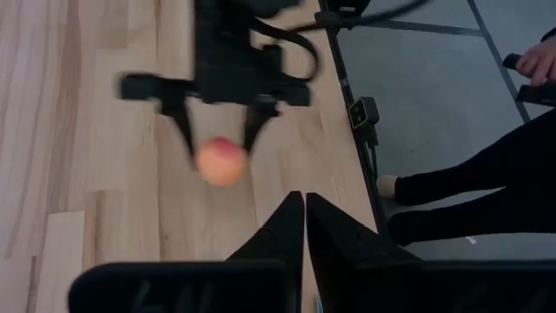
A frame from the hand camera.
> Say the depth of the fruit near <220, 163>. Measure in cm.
Around 27.6 cm
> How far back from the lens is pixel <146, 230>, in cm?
Around 38.6 cm
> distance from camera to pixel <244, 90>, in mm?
Around 234 mm
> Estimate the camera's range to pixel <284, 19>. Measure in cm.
Around 58.1 cm
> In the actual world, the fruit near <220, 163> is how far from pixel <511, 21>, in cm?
Around 286.6 cm
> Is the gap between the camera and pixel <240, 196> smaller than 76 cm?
Yes
